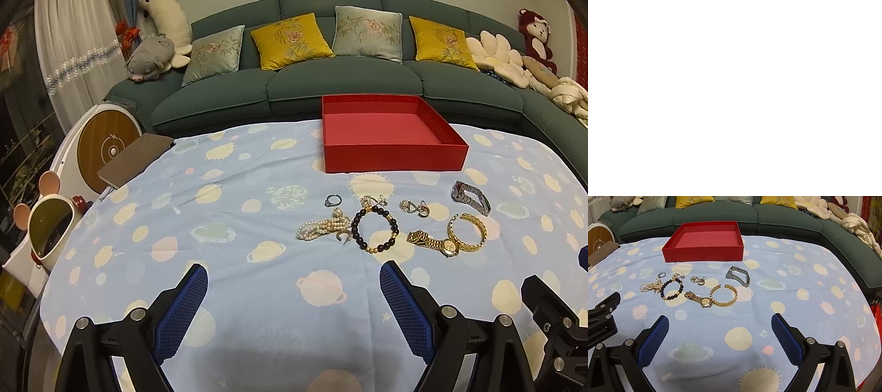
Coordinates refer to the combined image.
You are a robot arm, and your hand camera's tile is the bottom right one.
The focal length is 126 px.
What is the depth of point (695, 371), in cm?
15.3
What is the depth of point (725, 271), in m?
0.327
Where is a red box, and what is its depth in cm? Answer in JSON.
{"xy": [704, 252], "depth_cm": 34.4}
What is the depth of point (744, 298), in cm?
25.9
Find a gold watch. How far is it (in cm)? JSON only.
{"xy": [699, 299], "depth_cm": 26.1}
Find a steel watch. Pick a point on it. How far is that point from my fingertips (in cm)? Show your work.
Where the fingertips would meet: at (720, 312), depth ~ 12.9 cm
Steel watch: at (738, 276), depth ~ 30.9 cm
Ahead = object depth - fingertip depth = 30.9 - 12.9 = 18.0 cm
Right of the fingertips ~ 4.7 cm
Down from the fingertips ~ -4.0 cm
Straight-line distance = sqrt(ahead**2 + right**2 + down**2) = sqrt(18.0**2 + 4.7**2 + (-4.0)**2) = 19.0 cm
